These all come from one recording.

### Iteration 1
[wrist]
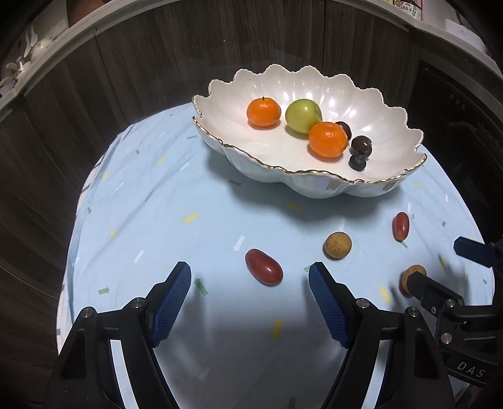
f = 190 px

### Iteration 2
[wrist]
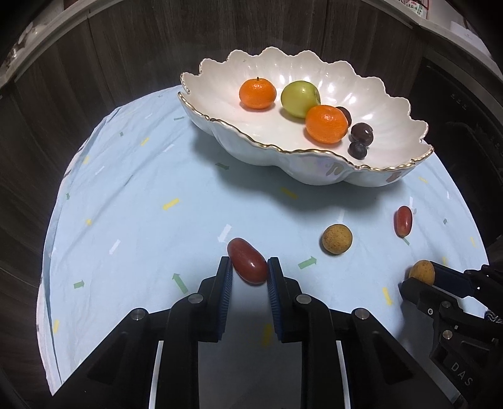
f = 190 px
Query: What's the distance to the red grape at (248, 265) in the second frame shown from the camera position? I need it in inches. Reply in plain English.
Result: About 4.6 inches.
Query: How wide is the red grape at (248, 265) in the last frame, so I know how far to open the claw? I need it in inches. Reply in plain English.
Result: Something like 0.8 inches.
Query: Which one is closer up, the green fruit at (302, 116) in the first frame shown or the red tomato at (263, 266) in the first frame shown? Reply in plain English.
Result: The red tomato, it seems.
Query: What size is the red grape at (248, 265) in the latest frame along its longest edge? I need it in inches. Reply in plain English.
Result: I'd put the red grape at (248, 265) in the latest frame at 1.4 inches.
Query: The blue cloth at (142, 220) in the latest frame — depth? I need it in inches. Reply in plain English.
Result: 5.8 inches.
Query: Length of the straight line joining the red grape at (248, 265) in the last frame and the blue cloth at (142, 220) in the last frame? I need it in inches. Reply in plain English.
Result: Approximately 3.9 inches.
